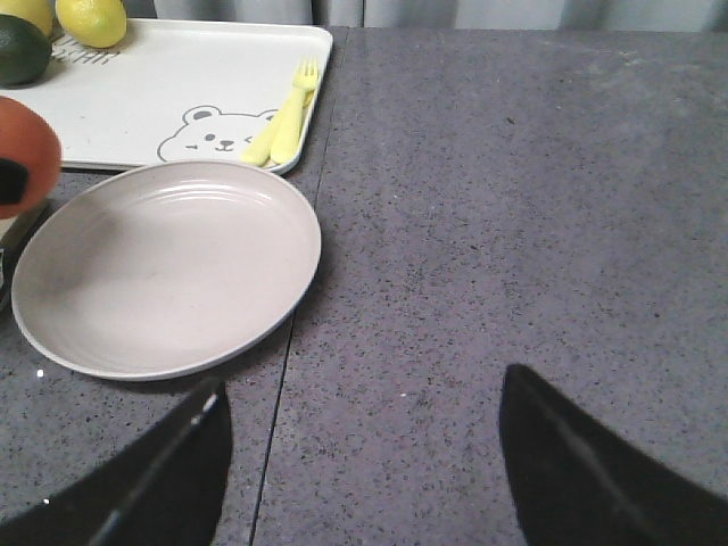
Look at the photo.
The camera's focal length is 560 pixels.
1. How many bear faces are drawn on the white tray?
There is one bear face drawn on it.
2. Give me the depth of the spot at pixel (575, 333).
Roughly 357 millimetres.
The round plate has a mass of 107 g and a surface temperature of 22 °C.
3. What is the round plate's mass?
The round plate's mass is 107 g.
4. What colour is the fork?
The fork is yellow.
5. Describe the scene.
A pale, round plate sits on a dark speckled surface, next to a white tray with a bear drawing and yellow utensils on it. Yellow and dark green rounded objects are at the top left, and a reddish-orange object is partly in view at the left edge. Blurry dark gripper fingers show at the bottom, and the right side of the surface is mostly empty.
